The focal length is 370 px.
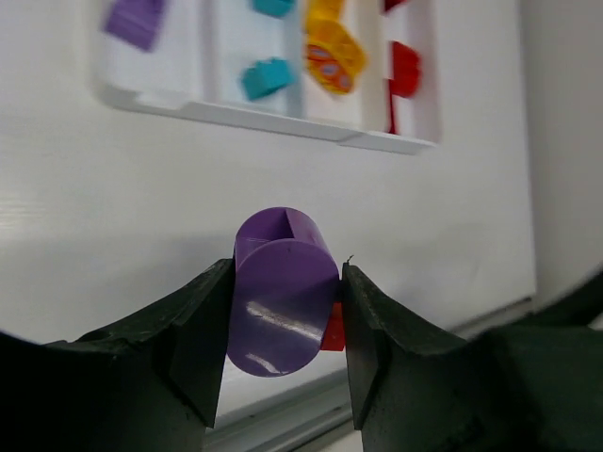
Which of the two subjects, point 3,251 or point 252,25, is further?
point 252,25

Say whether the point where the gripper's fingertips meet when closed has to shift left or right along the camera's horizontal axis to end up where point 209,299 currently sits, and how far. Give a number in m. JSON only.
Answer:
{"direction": "left", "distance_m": 0.021}

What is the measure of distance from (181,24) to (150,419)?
29.6 centimetres

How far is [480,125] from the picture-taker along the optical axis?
58.3 centimetres

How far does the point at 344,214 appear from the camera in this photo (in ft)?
1.27

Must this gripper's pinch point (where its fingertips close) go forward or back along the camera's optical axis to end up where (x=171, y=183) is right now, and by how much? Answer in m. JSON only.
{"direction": "forward", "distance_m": 0.127}

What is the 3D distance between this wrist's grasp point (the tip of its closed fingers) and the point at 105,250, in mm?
159

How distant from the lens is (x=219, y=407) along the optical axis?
292 mm

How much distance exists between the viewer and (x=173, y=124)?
0.28 m

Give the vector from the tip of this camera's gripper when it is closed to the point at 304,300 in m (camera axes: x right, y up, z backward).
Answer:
(0.007, -0.010, 0.013)

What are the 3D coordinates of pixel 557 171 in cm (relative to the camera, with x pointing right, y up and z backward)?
(48.7, 11.0, -69.6)

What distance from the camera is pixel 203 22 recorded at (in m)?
0.29

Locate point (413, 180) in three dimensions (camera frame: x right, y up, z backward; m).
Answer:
(0.140, 0.062, -0.464)

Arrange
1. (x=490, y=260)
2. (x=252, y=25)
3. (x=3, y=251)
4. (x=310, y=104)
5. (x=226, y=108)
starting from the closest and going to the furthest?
1. (x=3, y=251)
2. (x=226, y=108)
3. (x=252, y=25)
4. (x=310, y=104)
5. (x=490, y=260)

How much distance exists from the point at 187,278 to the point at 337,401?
0.22 meters

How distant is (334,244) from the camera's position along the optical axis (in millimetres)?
377

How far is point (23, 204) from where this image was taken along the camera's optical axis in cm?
21.9

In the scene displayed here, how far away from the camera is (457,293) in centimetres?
52.1

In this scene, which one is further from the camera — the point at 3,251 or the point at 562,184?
the point at 562,184

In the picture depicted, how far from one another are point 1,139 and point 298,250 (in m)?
0.20

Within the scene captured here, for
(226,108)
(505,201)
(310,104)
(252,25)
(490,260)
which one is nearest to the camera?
(226,108)

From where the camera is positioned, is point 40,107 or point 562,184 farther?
point 562,184

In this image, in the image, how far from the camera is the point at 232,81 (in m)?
0.31

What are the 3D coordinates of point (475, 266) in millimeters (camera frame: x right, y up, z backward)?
(261, -56, -554)

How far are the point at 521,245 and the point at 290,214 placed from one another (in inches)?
25.65

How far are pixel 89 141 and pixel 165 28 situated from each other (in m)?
0.10

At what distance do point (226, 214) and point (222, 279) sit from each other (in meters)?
0.18
